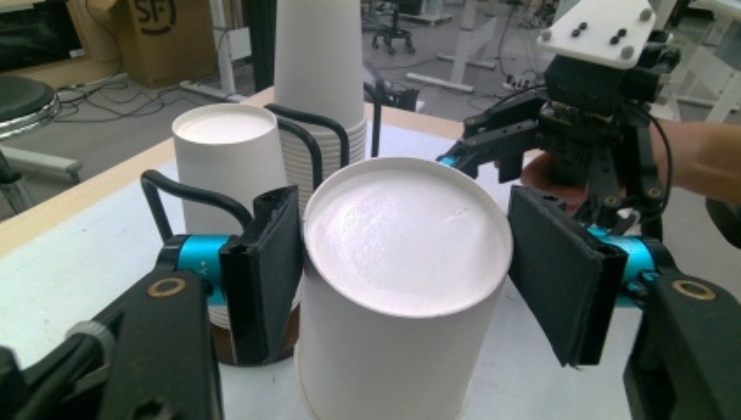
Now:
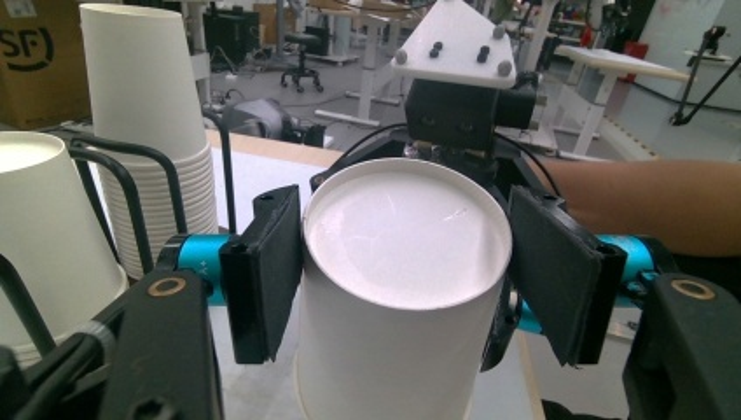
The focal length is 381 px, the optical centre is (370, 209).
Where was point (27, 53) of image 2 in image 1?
[156, 18]
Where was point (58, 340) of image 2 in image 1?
hidden
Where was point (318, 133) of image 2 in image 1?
[411, 98]
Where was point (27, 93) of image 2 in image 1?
[154, 55]
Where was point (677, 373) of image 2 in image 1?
on the gripper
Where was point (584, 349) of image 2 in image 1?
on the gripper
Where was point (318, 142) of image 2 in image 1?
[411, 107]
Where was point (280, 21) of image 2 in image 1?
out of view
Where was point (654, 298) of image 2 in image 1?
on the gripper
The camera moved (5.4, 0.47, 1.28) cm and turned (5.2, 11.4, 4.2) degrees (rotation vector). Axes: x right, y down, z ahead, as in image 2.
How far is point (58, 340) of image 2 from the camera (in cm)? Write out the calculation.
Same point in image 1: hidden, so can't triangulate
Depth ≈ 19.3 cm
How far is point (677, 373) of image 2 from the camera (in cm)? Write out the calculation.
Same point in image 1: it moves with the camera, so can't triangulate
Depth ≈ 5.6 cm
